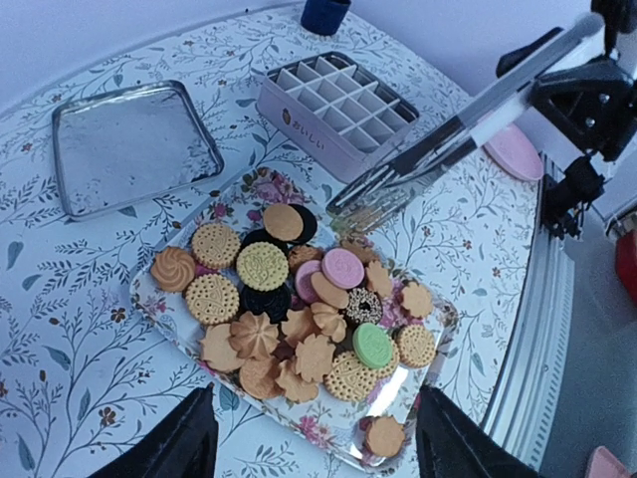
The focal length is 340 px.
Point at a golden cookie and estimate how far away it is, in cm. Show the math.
Pixel: (211, 294)
Edges: (185, 299), (238, 299)
Size in pixels = 238 - 185 = 53 px
True size: about 4.7 cm
Depth = focal length * true size / size in pixels = 340 * 4.7 / 53 = 30.2 cm
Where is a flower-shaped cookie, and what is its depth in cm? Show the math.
Pixel: (255, 336)
Edges: (232, 334), (277, 337)
Size in pixels = sqrt((277 - 232)^2 + (337 - 334)^2) = 45 px
True size: about 3.8 cm
Depth = focal length * true size / size in pixels = 340 * 3.8 / 45 = 28.7 cm
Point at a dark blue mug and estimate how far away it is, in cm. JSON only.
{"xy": [323, 15], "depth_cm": 58.7}
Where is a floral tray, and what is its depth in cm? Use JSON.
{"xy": [328, 422], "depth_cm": 27.2}
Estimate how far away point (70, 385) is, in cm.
21.3
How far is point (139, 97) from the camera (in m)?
0.386
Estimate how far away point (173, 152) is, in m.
0.361
